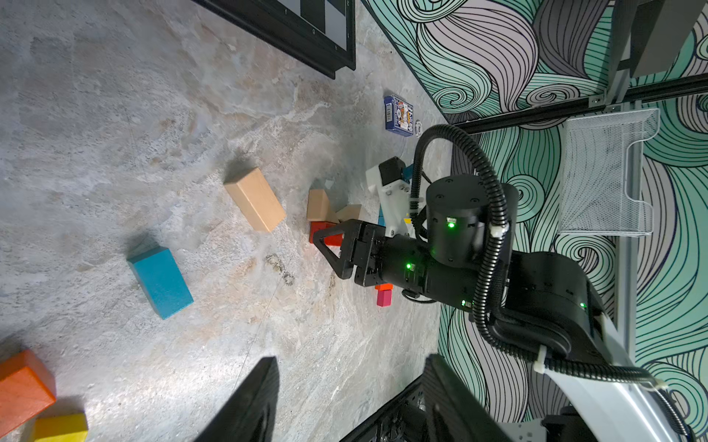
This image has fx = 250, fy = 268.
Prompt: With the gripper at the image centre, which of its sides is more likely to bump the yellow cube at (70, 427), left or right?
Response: left

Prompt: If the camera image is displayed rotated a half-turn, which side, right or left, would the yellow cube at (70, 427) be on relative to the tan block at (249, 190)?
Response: right

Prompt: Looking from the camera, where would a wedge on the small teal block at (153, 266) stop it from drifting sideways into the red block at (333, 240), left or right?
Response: right

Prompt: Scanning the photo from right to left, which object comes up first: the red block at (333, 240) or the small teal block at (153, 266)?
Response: the red block

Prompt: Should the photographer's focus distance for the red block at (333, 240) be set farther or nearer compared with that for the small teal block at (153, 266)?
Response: farther

